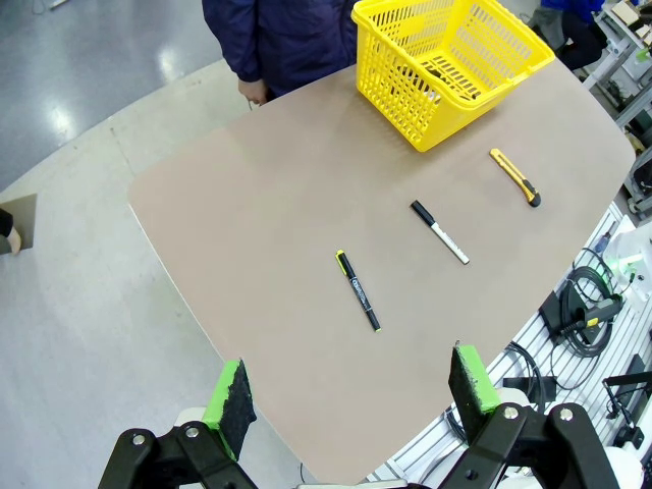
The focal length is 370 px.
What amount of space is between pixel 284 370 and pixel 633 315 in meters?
0.994

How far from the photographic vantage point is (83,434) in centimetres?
111.0

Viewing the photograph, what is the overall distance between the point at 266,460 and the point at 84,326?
89.4 cm

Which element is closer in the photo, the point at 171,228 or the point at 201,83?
the point at 171,228

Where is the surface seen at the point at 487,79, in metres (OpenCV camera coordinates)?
(0.362, -0.375, 0.706)

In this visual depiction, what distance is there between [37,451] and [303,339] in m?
1.480

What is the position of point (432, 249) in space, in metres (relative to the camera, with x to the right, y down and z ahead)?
(0.177, 0.000, 0.588)

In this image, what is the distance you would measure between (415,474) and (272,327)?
403mm

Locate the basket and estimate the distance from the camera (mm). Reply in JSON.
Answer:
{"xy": [453, 57], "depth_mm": 738}

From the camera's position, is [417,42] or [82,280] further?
[82,280]

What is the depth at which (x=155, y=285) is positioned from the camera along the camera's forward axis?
135.7 cm

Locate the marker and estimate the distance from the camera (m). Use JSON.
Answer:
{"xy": [440, 232], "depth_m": 0.593}

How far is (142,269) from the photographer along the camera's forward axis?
1.369 meters

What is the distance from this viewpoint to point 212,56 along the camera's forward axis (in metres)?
1.803

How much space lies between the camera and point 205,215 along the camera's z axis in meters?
0.555

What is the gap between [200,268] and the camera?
1.729 ft

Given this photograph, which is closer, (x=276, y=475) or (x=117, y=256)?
(x=276, y=475)

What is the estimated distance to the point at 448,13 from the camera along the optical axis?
0.646 metres

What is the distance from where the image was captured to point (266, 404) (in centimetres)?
47.9
